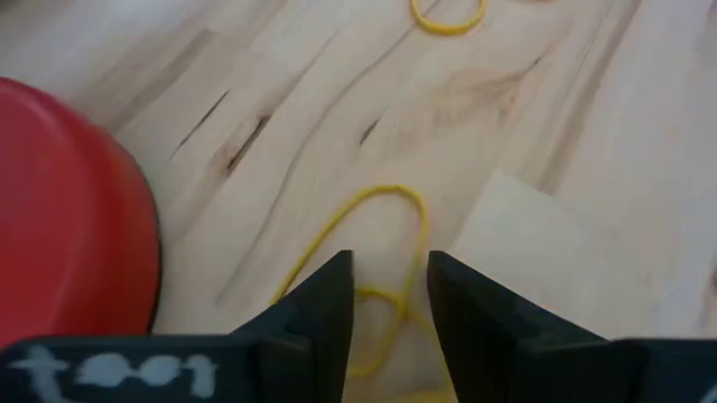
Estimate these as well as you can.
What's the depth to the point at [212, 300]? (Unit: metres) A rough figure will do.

0.11

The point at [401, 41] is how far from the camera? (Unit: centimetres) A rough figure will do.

15

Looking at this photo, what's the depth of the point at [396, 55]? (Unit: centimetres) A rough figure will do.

14

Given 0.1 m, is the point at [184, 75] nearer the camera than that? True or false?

False.

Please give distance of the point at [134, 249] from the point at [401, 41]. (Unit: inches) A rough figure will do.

5

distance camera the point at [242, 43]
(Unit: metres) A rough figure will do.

0.15

